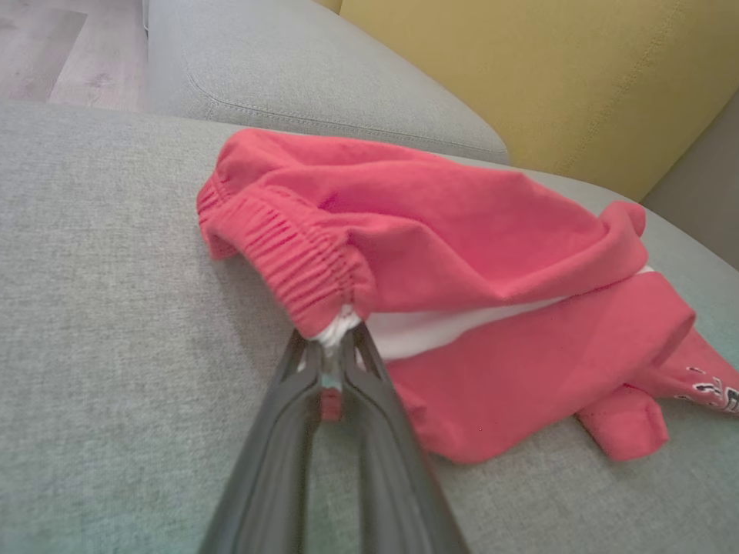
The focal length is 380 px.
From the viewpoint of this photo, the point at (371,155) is 19.6cm away.
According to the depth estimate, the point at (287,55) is 53.9cm from the camera.
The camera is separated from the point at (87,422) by 9.0cm.
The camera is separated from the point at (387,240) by 10.2cm.
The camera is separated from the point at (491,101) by 77.7cm.
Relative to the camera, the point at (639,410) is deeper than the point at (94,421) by 5.9cm.
